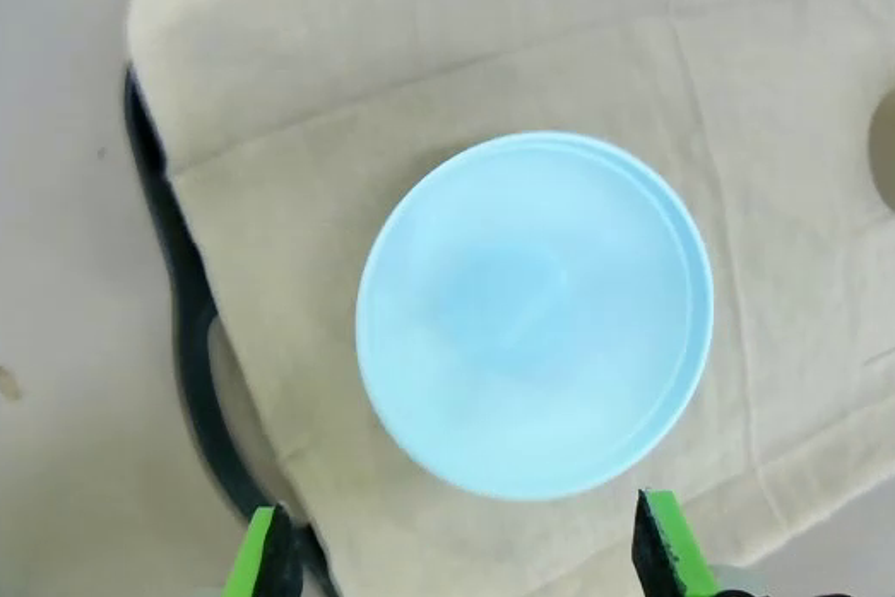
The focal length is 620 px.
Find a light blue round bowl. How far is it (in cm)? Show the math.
Position in the image: (534, 308)
Endpoints: (534, 132), (534, 498)
Span in pixels = 498 - 132 = 366 px
Real span: about 11.2 cm
Distance = focal length * real span / span in pixels = 620 * 11.2 / 366 = 19.0 cm
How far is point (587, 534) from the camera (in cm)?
25.5
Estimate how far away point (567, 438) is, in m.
0.196
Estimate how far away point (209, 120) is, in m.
0.173
